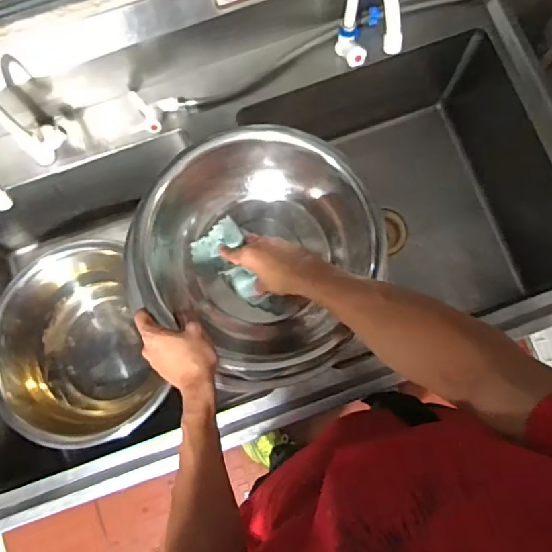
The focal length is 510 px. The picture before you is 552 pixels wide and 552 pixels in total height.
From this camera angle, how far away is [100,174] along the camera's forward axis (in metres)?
1.093

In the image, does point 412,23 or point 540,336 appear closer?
point 412,23

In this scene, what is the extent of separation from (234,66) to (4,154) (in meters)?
0.434

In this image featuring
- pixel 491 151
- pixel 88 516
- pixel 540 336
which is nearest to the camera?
pixel 491 151

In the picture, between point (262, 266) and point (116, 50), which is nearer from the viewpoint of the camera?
point (262, 266)

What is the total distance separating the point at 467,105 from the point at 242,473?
1.195 metres

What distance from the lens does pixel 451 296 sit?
1246 millimetres

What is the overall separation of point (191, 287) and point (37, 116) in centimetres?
46.5

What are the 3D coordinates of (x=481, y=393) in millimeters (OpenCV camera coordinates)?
(176, 100, 441)

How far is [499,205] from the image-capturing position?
1197mm

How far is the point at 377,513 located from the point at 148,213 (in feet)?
1.573

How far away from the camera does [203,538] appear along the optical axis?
504 mm

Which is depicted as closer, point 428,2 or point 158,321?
point 158,321

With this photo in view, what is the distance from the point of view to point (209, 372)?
0.621 m

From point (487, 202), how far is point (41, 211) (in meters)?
1.000

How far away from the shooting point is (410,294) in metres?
0.522

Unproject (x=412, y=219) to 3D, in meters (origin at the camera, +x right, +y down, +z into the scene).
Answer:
(0.336, -0.138, 1.263)

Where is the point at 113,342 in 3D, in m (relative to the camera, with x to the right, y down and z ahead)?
(-0.345, 0.142, 1.089)

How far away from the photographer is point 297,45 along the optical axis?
36.63 inches

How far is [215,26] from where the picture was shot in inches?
38.17

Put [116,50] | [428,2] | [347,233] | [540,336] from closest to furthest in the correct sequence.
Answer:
[347,233], [116,50], [428,2], [540,336]

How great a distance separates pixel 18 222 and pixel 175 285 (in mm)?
618

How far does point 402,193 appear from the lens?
1256mm
